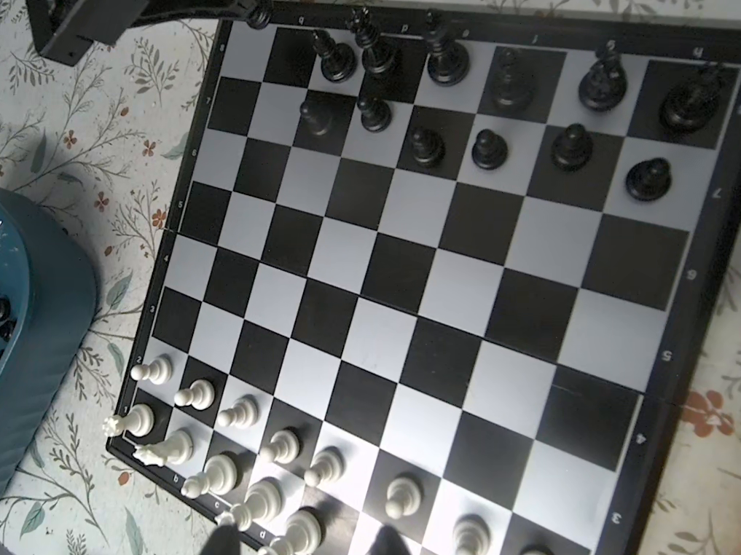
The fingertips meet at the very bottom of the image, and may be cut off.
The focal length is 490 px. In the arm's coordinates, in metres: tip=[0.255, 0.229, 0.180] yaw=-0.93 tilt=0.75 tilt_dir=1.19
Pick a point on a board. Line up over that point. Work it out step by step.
Board: at (455, 317)
Going straight down, the gripper lands at: (444, 434)
Gap right in the image ≈ 0.008 m
Gap up in the image ≈ 0.051 m
Image right, in the arm's axes = (cos(yaw), sin(yaw)) = (cos(-0.93), sin(-0.93)) = (0.598, -0.802)
Image up, in the arm's axes = (-sin(yaw), cos(yaw)) = (0.802, 0.598)
Move = gap right × image right + gap up × image up = 0.008 × (0.598, -0.802) + 0.051 × (0.802, 0.598) = (0.046, 0.024) m
Target = tip + move = (0.255, 0.229) + (0.046, 0.024) = (0.301, 0.253) m
Distance to move = √(0.046² + 0.024²) = 0.052 m
Lined up to begin with (within 0.02 m)? 0.052 ≥ 0.02, so no
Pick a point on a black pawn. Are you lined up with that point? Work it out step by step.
Black pawn: at (648, 178)
Going straight down, the gripper lands at: (444, 434)
Gap right in the image ≈ 0.087 m
Gap up in the image ≈ 0.098 m
Image right, in the arm's axes = (cos(yaw), sin(yaw)) = (cos(-0.93), sin(-0.93)) = (0.598, -0.802)
Image up, in the arm's axes = (-sin(yaw), cos(yaw)) = (0.802, 0.598)
Move = gap right × image right + gap up × image up = 0.087 × (0.598, -0.802) + 0.098 × (0.802, 0.598) = (0.131, -0.011) m
Target = tip + move = (0.255, 0.229) + (0.131, -0.011) = (0.386, 0.218) m
Distance to move = √(0.131² + (-0.011)²) = 0.131 m
Lined up (within 0.02 m)? 0.131 ≥ 0.02, so no
